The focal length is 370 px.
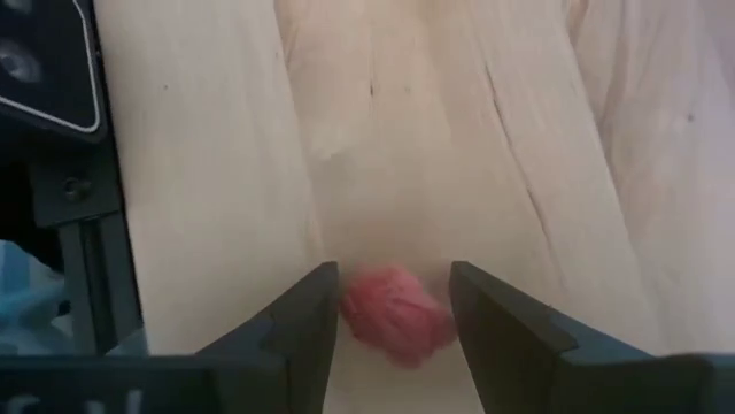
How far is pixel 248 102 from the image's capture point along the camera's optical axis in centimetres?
11.3

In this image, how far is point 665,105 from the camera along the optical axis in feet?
0.379

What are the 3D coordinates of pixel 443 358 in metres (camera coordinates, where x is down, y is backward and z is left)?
(0.042, -0.104, -0.022)

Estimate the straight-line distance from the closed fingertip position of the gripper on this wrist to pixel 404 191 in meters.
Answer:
0.024

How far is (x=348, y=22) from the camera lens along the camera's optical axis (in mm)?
116

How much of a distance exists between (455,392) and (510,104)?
0.285 feet

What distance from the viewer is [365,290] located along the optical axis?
10.1 centimetres

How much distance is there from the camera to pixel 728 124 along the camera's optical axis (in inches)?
4.54

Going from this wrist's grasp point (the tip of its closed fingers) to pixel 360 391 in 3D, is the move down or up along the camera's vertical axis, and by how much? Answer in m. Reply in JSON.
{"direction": "down", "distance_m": 0.032}

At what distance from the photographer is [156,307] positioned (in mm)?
105

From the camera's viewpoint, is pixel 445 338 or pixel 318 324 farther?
pixel 445 338

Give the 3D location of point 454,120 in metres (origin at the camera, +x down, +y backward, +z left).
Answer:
(-0.027, -0.113, -0.027)

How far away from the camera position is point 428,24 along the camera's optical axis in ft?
0.383

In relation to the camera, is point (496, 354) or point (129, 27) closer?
point (496, 354)

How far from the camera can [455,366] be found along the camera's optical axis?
0.104 m

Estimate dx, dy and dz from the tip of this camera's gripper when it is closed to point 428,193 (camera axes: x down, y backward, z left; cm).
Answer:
(-2.3, -0.1, -0.8)

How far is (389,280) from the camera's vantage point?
0.103 meters

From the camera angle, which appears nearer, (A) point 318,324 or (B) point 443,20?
(A) point 318,324

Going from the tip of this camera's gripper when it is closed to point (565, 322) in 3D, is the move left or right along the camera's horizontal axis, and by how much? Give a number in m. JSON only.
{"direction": "right", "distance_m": 0.027}

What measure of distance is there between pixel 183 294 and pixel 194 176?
3.4cm

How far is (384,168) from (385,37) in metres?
0.042

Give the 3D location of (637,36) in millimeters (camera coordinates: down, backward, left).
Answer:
(-55, -118, -88)

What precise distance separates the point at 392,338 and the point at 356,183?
0.045 meters
